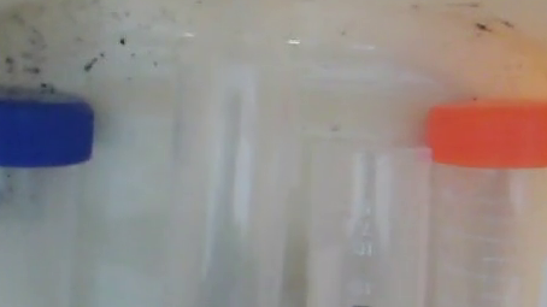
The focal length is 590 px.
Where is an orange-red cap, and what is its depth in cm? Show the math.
Location: (477, 135)
Edges: (507, 101), (507, 167)
Size in the image = 167 − 101 = 66 px
Actual size ≈ 1.5 cm
Distance = focal length × actual size ÷ size in the image = 590 × 1.5 ÷ 66 = 13.4 cm
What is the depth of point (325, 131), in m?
0.147
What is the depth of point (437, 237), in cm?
15.1
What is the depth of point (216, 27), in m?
0.141
